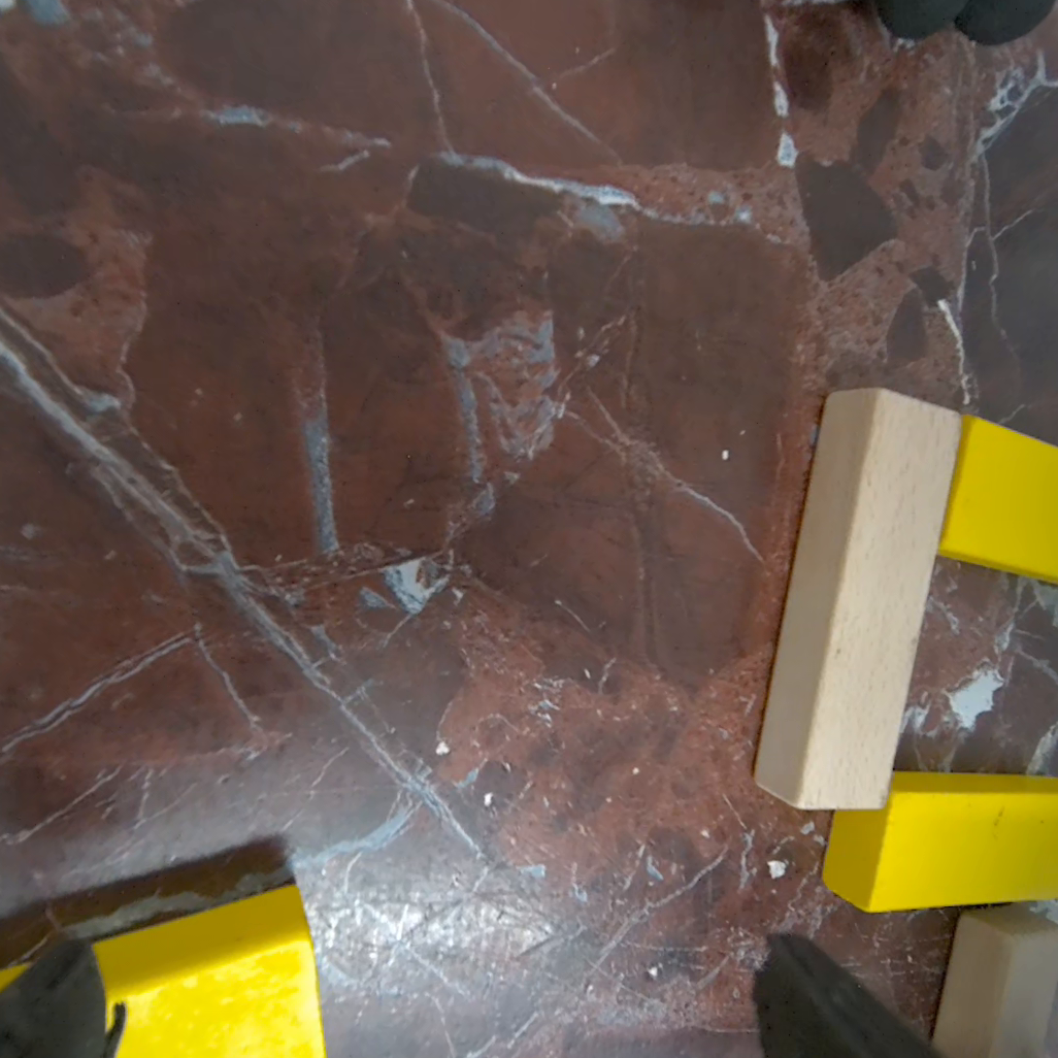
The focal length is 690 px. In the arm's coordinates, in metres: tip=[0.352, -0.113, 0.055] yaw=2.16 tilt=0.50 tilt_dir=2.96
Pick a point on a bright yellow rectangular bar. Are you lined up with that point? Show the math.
Bright yellow rectangular bar: at (1055, 518)
Where the gripper would land: (349, 830)
Gap right in the picture ≈ 0.179 m
Gap up in the picture ≈ 0.056 m
Picture right, in the arm's axes = (cos(yaw), sin(yaw)) = (cos(2.16), sin(2.16)) = (-0.556, 0.831)
Picture up, in the arm's axes = (-sin(yaw), cos(yaw)) = (-0.831, -0.556)
Move = gap right * picture right + gap up * picture up = 0.179 * (-0.556, 0.831) + 0.056 * (-0.831, -0.556) = (-0.146, 0.118) m
New position = tip + move = (0.352, -0.113) + (-0.146, 0.118) = (0.206, 0.005) m
Distance to move = sqrt((-0.146)^2 + 0.118^2) = 0.188 m
Lined up (within 0.02 m)? 0.188 >= 0.02, so no
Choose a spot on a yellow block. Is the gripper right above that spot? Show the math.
Yellow block: at (965, 839)
Where the gripper would land: (349, 830)
Gap right in the picture ≈ 0.160 m
Gap up in the picture ≈ -0.022 m
Picture right, in the arm's axes = (cos(yaw), sin(yaw)) = (cos(2.16), sin(2.16)) = (-0.556, 0.831)
Picture up, in the arm's axes = (-sin(yaw), cos(yaw)) = (-0.831, -0.556)
Move = gap right * picture right + gap up * picture up = 0.160 * (-0.556, 0.831) + (-0.022) * (-0.831, -0.556) = (-0.071, 0.145) m
New position = tip + move = (0.352, -0.113) + (-0.071, 0.145) = (0.281, 0.032) m
Distance to move = sqrt((-0.071)^2 + 0.145^2) = 0.161 m
Lined up (within 0.02 m)? 0.161 >= 0.02, so no
